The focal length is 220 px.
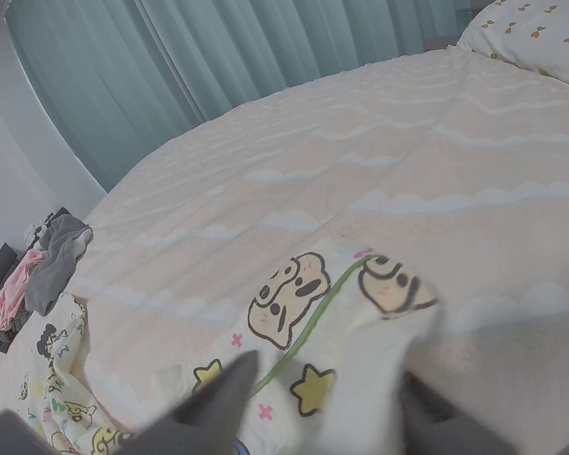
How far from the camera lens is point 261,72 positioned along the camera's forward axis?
1.056m

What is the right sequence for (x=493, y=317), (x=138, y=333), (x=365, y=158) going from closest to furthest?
1. (x=493, y=317)
2. (x=138, y=333)
3. (x=365, y=158)

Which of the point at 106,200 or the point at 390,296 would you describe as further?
the point at 106,200

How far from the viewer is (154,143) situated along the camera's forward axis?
1.505 meters

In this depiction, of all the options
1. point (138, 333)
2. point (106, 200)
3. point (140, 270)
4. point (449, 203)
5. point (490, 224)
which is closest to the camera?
point (490, 224)

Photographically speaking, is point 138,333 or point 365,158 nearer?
point 138,333

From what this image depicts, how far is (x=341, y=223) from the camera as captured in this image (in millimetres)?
138

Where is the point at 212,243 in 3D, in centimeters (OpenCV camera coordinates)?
(-6.1, 1.3, 18.5)

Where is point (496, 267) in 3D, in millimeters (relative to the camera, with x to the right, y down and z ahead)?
(98, 18, 74)

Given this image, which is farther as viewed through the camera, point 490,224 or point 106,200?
point 106,200

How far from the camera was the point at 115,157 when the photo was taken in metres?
1.672

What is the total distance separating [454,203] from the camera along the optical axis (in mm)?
110

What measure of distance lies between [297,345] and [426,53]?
917mm

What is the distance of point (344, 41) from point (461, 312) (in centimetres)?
125.3

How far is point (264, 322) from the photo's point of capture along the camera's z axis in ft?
0.354

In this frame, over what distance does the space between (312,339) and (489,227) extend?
11.0 centimetres

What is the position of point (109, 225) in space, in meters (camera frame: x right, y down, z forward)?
(-0.425, -0.010, 0.459)

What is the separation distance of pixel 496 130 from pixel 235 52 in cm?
129.0

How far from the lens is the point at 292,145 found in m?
0.274

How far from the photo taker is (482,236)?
8.8 centimetres

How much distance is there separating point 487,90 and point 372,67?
1.687 ft

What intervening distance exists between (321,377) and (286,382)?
15mm

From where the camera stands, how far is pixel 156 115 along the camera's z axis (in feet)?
4.396
